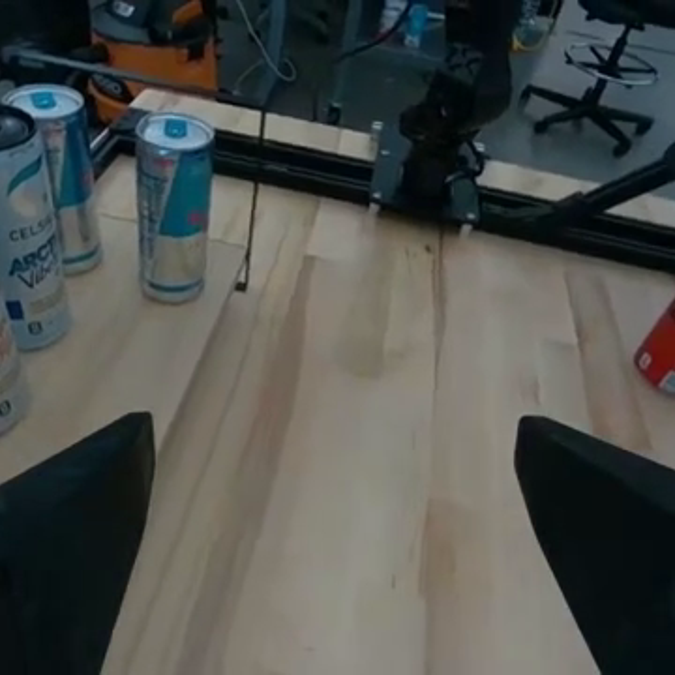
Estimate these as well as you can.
Question: Can you estimate how wide the blue-tabbed can at pixel (173, 149) actually is? (Unit: cm) Answer in a sentence.
Answer: The real width of the blue-tabbed can at pixel (173, 149) is roughly 5.0 centimetres.

Question: how big is the blue-tabbed can at pixel (173, 149) lengthwise
(Unit: cm) Answer in a sentence.
Answer: At its longest, the blue-tabbed can at pixel (173, 149) measures roughly 13.9 centimetres.

